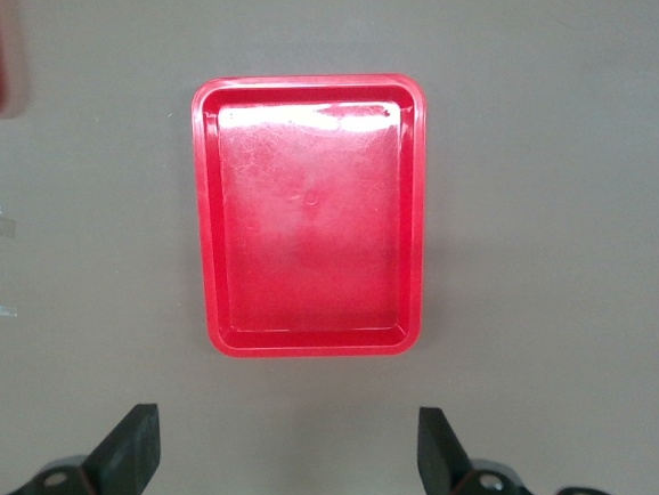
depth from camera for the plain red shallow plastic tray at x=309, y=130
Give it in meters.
0.530 m
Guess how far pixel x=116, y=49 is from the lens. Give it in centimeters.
51.2 cm
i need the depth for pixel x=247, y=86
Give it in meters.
0.497 m
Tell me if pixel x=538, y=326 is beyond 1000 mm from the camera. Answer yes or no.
no
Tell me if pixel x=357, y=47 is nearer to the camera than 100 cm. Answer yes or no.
yes
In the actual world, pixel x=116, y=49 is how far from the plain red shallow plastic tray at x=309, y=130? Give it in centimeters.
24.3 cm
